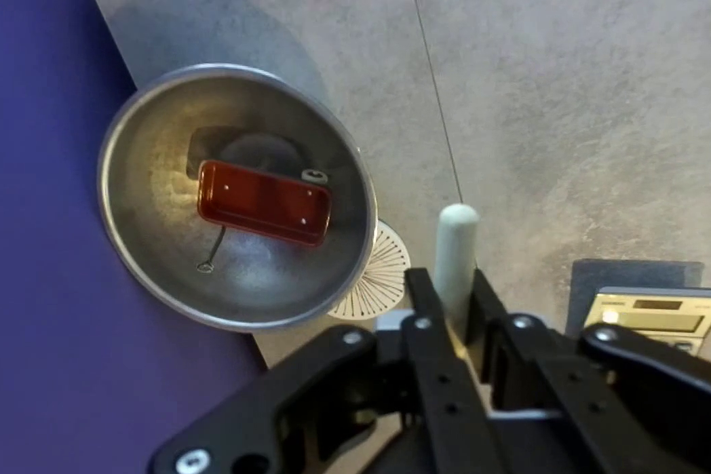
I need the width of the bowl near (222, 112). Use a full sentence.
The width of the bowl near (222, 112) is 194 mm.
